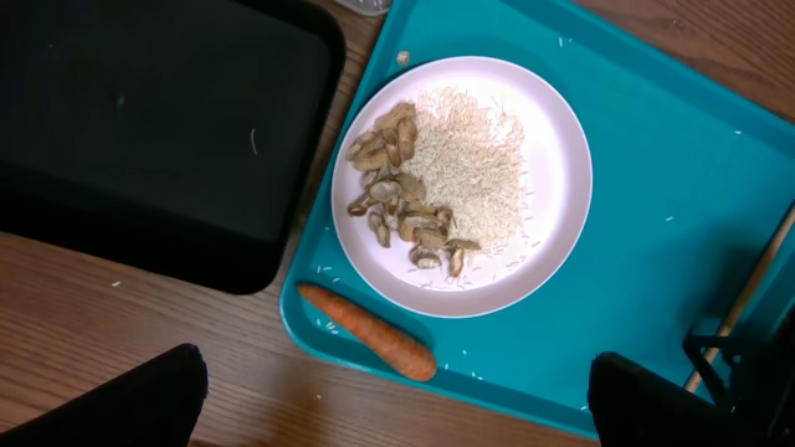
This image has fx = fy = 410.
> If the camera panned left, would the teal tray @ (693, 150)'s distance from the centre of the view grow?
Yes.
> If the image is split into two equal columns numbered 0 and 1 from the right, which holds the black tray @ (144, 81), column 0 or column 1?
Column 1.
